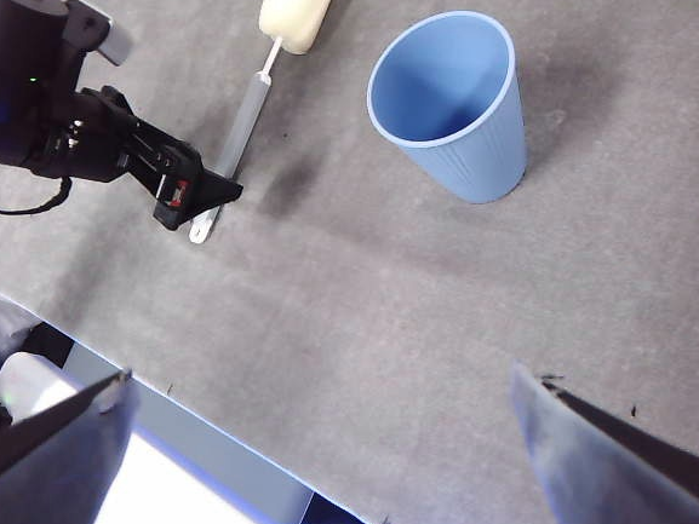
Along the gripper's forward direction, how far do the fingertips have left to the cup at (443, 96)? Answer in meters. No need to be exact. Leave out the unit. 0.27
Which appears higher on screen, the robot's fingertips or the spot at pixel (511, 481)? the robot's fingertips
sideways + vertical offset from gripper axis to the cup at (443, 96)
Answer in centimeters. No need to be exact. 8 to the right and 5 up
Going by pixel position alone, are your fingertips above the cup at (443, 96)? no
